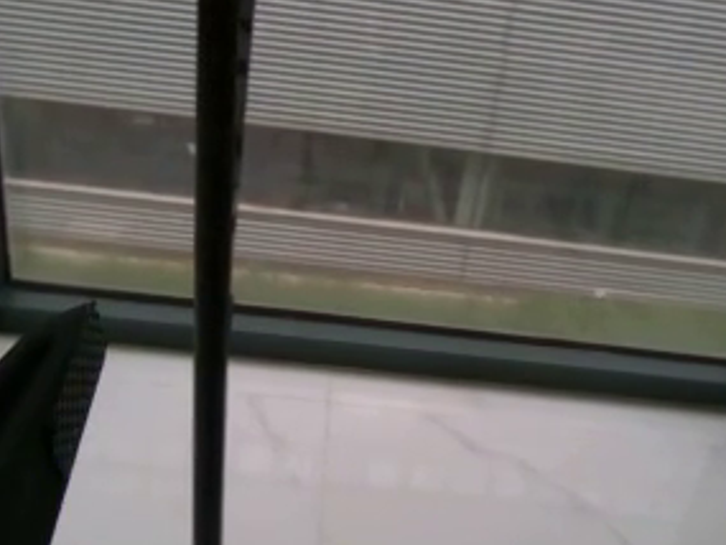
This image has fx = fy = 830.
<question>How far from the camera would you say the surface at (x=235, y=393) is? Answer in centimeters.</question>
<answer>Its depth is about 133.1 centimeters.</answer>
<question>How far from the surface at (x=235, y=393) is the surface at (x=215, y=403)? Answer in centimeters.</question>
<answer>Approximately 79.1 centimeters.</answer>
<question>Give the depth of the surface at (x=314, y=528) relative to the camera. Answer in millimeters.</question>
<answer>Looks like 1090 millimeters.</answer>
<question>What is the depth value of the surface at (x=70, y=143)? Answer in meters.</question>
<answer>The depth is 1.370 meters.</answer>
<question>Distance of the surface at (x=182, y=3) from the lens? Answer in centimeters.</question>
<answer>Roughly 128.7 centimeters from the viewpoint.</answer>
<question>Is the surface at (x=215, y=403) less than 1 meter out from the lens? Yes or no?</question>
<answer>yes</answer>
